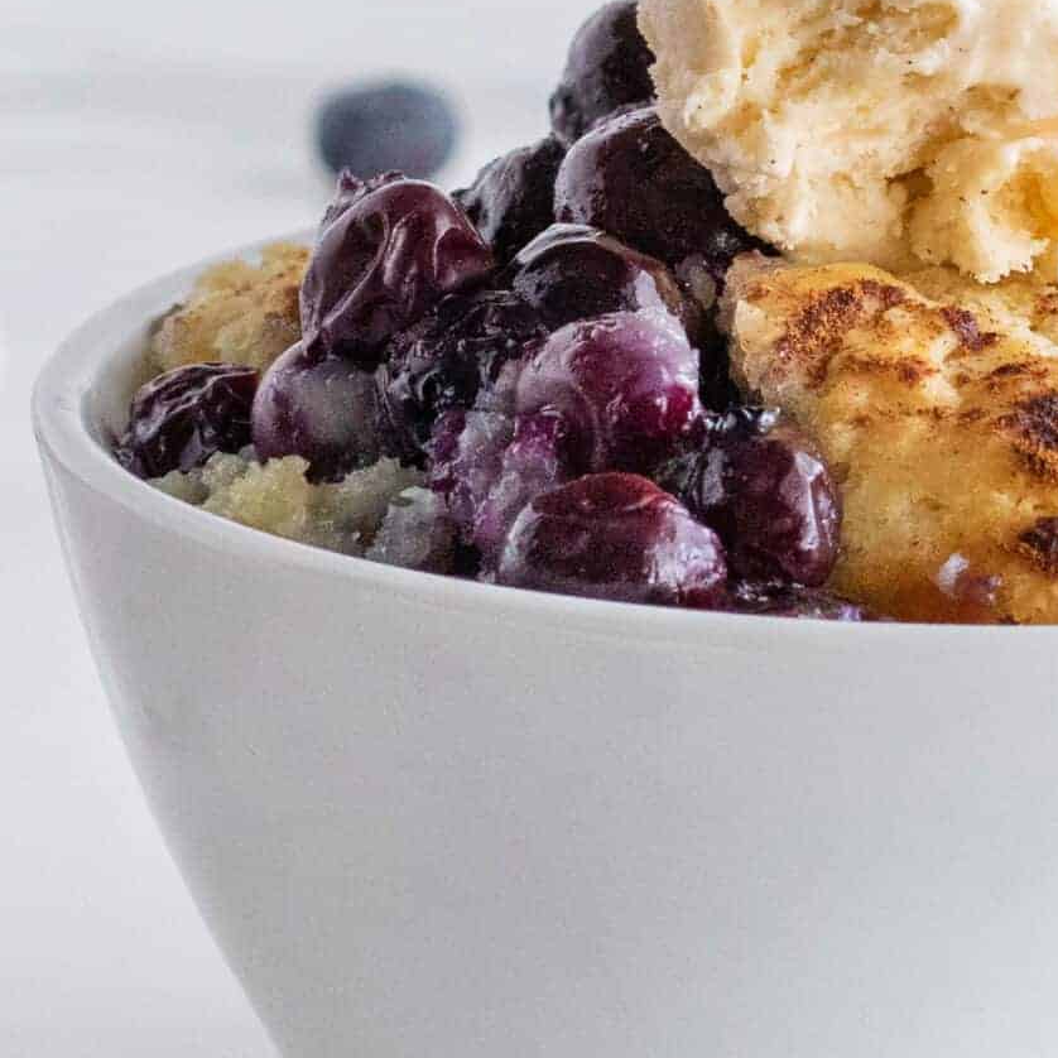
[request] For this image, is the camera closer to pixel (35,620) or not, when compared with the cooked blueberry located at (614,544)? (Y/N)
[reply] N
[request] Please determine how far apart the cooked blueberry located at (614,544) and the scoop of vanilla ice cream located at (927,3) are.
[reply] 58 millimetres
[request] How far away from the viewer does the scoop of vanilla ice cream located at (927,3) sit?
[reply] 384 millimetres
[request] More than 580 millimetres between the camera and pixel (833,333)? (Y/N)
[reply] N
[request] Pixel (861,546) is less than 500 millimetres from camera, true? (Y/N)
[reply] Y
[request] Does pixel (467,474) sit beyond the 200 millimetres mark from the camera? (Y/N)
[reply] Y
